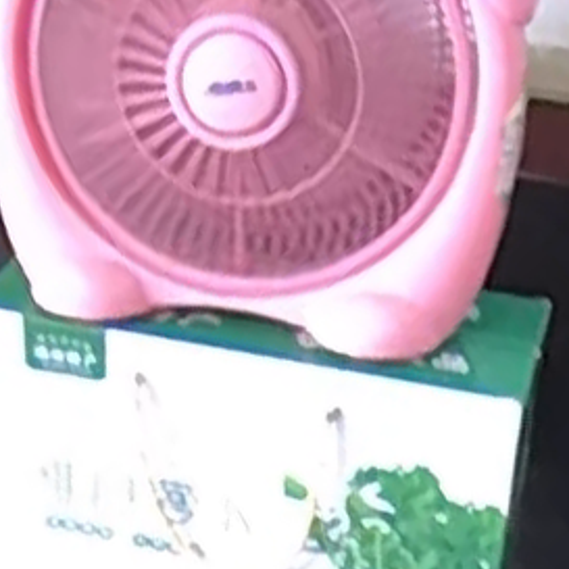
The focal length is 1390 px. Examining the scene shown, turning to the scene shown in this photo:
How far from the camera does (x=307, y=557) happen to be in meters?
0.896

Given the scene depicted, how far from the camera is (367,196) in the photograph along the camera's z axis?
3.087 ft

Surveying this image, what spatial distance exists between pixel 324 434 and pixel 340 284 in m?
0.093

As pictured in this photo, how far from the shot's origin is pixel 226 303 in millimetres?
885

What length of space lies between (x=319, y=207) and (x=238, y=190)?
0.111 metres

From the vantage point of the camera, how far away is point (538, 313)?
35.84 inches

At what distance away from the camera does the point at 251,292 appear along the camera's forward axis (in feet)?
2.875

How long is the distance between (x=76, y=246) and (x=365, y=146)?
198 mm

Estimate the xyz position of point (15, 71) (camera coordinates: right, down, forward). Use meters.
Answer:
(-0.155, -0.123, 0.802)

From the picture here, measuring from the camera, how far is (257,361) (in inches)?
33.66

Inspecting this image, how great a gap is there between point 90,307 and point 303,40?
0.724 ft

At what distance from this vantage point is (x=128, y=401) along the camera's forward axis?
900mm

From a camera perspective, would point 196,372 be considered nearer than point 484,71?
No

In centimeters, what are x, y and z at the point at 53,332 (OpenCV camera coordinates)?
(-14.7, 3.0, 88.7)

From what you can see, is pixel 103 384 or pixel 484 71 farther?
pixel 103 384

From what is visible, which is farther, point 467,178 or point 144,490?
point 144,490

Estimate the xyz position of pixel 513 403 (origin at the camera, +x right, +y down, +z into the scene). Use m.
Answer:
(0.135, 0.070, 0.820)

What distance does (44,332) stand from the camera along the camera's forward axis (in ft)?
2.914

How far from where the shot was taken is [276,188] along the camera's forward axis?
846 mm

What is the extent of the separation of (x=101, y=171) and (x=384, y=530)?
28.4 centimetres

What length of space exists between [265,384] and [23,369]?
163 mm
